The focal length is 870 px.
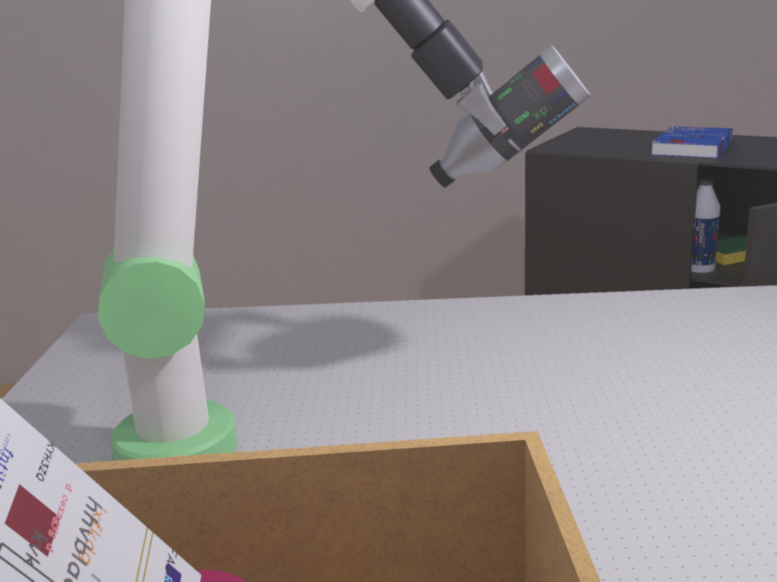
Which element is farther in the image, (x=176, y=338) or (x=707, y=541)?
(x=176, y=338)

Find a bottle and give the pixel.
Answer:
[520, 114]

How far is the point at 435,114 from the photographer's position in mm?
3175

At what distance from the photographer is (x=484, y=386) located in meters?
1.10

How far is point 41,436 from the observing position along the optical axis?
487 millimetres

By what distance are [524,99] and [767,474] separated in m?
0.46

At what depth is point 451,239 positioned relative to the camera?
3.35 m

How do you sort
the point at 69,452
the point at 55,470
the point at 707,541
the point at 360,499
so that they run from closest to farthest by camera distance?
the point at 55,470, the point at 360,499, the point at 707,541, the point at 69,452

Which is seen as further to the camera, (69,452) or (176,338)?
(69,452)

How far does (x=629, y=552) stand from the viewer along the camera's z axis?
78.1 cm

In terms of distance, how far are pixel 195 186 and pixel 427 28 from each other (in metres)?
0.29

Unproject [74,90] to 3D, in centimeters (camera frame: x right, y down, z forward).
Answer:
(-103.6, -66.3, 288.9)

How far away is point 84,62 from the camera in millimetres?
2867

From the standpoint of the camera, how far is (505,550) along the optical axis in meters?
0.68

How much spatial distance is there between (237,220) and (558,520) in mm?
2710

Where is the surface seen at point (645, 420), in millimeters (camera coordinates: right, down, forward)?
(294, 149, 999)

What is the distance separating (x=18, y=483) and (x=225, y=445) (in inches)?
19.88

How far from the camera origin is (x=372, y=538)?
0.67 metres
